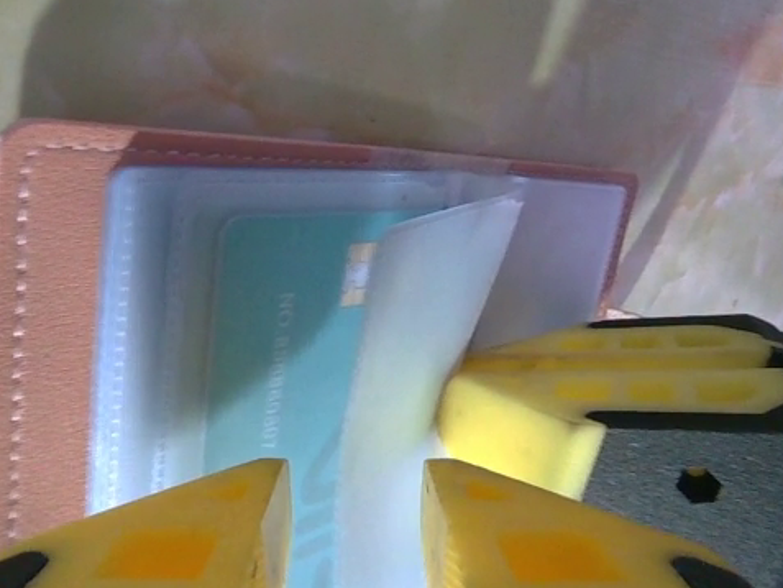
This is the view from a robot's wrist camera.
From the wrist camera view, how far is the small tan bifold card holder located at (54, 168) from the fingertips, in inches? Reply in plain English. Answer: Straight-line range from the fingertips to the small tan bifold card holder located at (54, 168): 2.2 inches.
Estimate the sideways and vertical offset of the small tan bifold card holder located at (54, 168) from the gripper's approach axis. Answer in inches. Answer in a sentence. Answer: Aligning the claw with the small tan bifold card holder located at (54, 168) in the gripper's frame takes 1.5 inches to the left and 1.6 inches up.
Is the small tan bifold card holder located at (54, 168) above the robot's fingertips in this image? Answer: Yes.
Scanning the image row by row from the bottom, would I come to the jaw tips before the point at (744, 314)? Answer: Yes.
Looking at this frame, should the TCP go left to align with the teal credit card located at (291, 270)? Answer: yes
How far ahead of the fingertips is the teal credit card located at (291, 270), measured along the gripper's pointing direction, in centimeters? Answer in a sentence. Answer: To be level with the teal credit card located at (291, 270), the gripper must still advance 1.6 centimeters.
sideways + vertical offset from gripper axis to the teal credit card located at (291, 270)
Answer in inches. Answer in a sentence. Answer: The alignment correction needed for the teal credit card located at (291, 270) in the gripper's frame is 0.4 inches to the left and 0.9 inches up.
